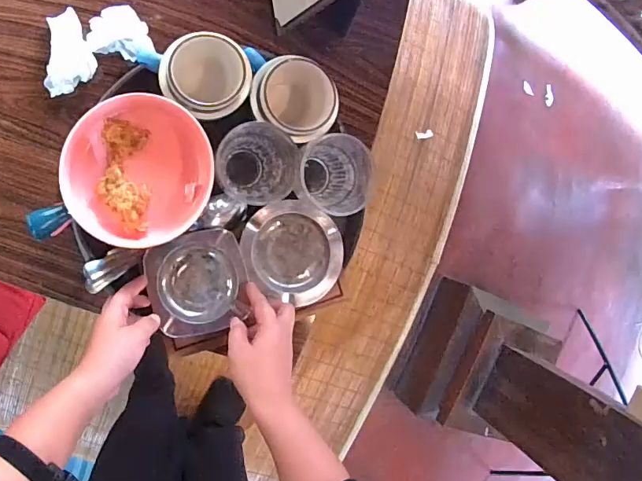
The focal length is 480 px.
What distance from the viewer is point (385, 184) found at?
1046 mm

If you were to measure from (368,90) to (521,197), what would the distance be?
0.731m

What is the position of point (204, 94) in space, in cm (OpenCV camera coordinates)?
(-12.5, -16.6, 51.8)

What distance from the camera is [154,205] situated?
484 millimetres

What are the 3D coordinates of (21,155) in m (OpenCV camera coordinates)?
(-0.343, -0.107, 0.480)

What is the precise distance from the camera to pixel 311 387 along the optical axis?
104.5 cm

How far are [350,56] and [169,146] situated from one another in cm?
26.6

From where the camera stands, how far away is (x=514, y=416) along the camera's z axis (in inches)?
32.69

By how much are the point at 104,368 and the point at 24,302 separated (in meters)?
0.525

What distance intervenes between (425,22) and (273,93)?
26.88 inches

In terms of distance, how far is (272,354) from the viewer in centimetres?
45.4

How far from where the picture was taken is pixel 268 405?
422mm

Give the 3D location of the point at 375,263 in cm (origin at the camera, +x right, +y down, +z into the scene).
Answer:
(12.0, 4.9, 105.6)

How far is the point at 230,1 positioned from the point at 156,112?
18.5 cm

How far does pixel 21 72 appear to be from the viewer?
0.468 m

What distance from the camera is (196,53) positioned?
1.643 feet

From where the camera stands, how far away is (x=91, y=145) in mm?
452
